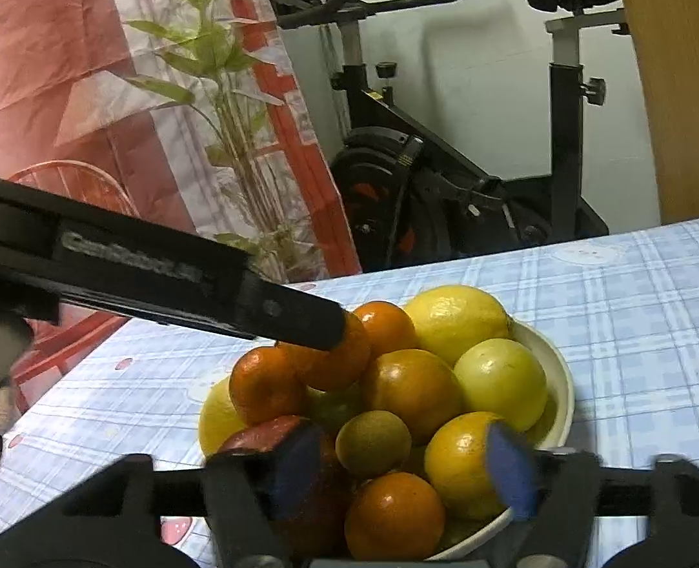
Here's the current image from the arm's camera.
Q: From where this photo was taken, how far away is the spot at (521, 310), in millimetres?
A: Its depth is about 321 millimetres.
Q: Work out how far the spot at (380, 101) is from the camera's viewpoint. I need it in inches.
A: Roughly 45.1 inches from the viewpoint.
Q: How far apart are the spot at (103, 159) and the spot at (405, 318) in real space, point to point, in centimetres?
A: Roughly 90.0 centimetres.
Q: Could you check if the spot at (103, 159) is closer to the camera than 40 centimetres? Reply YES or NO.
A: NO
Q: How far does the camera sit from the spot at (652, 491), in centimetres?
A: Estimated at 6.6 centimetres.
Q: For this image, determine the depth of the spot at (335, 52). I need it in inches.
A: The spot at (335, 52) sits about 60.5 inches away.
